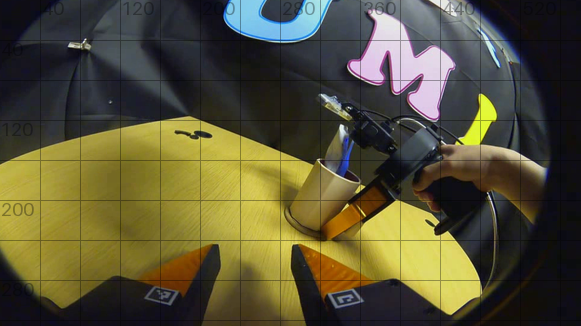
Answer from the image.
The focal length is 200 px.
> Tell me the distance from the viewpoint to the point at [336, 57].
43.3 cm
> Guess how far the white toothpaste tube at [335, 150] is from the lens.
27.3 cm
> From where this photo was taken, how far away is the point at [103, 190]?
15.3 cm
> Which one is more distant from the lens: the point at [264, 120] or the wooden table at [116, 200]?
the point at [264, 120]
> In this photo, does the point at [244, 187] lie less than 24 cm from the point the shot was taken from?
no
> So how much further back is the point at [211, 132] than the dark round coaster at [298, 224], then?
24.3 cm
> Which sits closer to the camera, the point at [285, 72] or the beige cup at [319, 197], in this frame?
the beige cup at [319, 197]
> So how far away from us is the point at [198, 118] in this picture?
57.3 cm
